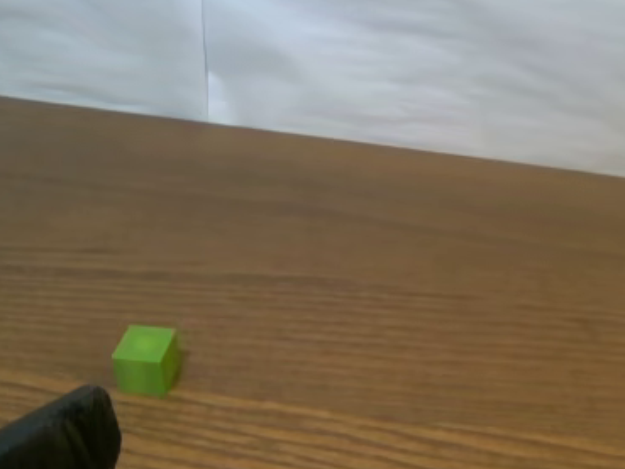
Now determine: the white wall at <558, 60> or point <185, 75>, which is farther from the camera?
point <185, 75>
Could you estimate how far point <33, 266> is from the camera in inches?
16.5
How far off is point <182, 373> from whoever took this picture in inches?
13.1
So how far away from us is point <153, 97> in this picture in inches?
26.1
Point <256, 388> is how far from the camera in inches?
12.6
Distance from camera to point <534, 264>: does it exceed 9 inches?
Yes.
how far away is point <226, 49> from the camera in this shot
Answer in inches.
24.3
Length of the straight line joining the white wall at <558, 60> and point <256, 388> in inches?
17.9
